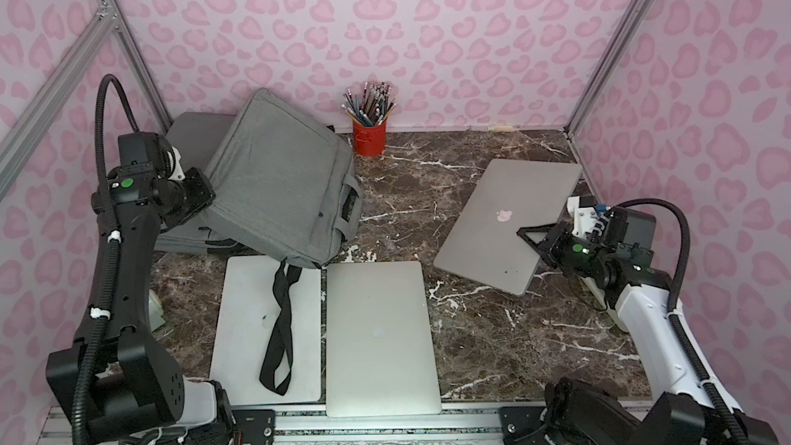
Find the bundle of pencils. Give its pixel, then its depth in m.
(370, 109), 1.113 m
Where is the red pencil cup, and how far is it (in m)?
(369, 140), 1.122 m
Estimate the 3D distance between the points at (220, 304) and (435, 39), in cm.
79.9
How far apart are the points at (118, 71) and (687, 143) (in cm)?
127.7
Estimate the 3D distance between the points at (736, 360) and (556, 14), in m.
0.777
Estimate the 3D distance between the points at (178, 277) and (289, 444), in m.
0.424
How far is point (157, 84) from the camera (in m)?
1.141
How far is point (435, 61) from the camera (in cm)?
110.1
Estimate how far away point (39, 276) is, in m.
0.769
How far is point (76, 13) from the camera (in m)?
0.869
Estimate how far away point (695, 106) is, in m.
0.844
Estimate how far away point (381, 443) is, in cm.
74.1
